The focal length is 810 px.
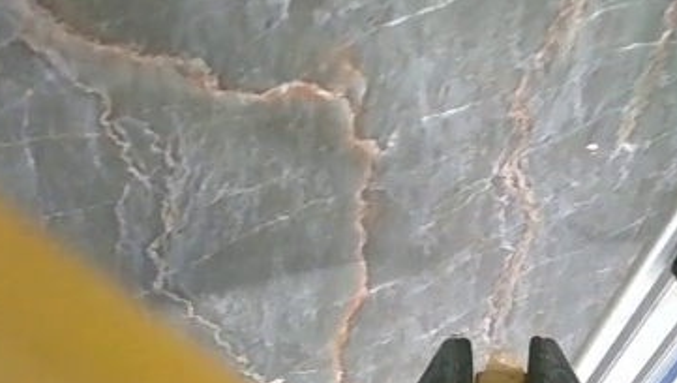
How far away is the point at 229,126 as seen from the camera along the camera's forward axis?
5.06 inches

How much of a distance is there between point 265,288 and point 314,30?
0.06m

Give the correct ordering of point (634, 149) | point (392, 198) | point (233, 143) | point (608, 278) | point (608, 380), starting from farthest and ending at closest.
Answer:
point (608, 380) > point (608, 278) > point (634, 149) > point (392, 198) > point (233, 143)

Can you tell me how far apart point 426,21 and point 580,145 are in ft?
0.19

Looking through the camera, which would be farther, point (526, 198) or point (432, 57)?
point (526, 198)

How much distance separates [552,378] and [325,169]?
0.182 feet

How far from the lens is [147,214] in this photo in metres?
0.14

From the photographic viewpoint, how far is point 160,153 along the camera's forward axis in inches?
5.02

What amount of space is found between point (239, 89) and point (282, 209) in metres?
0.03

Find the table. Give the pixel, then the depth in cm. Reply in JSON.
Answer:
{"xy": [267, 14], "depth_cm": 11.6}

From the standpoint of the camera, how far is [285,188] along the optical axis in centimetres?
14.3

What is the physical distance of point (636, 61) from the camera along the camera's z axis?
15.4 centimetres

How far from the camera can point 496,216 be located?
17.4 centimetres

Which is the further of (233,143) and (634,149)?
(634,149)

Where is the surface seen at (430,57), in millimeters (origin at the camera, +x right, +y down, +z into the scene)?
(15, -22, 133)

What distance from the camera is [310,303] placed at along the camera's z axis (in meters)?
0.17

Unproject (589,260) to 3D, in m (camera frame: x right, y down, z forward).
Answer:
(0.066, 0.018, 0.207)

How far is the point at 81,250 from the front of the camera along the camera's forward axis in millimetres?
136
